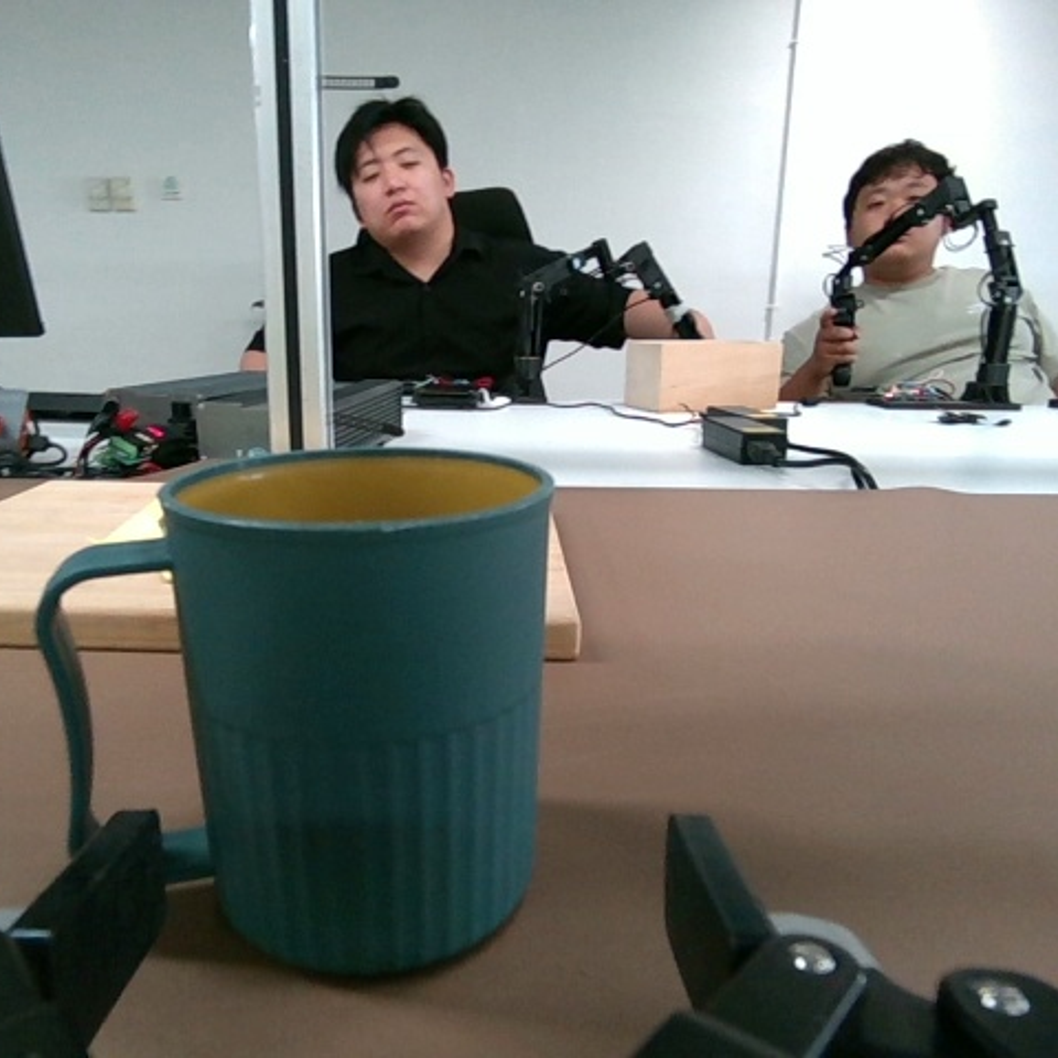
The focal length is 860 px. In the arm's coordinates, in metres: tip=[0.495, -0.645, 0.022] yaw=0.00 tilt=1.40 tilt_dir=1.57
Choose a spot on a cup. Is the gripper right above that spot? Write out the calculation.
Cup: at (362, 704)
Spot straight below the gripper: (413, 861)
Offset right in the picture ≈ -0.009 m
Offset up in the picture ≈ -0.001 m
Picture right, in the arm's axes = (cos(yaw), sin(yaw)) = (cos(0.00), sin(0.00)) = (1.000, 0.000)
Picture up, in the arm's axes = (-sin(yaw), cos(yaw)) = (0.000, 1.000)
Move = offset right · picture right + offset up · picture up = -0.009 · (1.000, 0.000) + (-0.001) · (0.000, 1.000) = (-0.009, -0.001) m
Goal = tip + move = (0.495, -0.645) + (-0.009, -0.001) = (0.486, -0.646) m
Length of the move = √((-0.009)² + (-0.001)²) = 0.009 m
Lined up (within 0.02 m)? 0.009 < 0.02, so yes
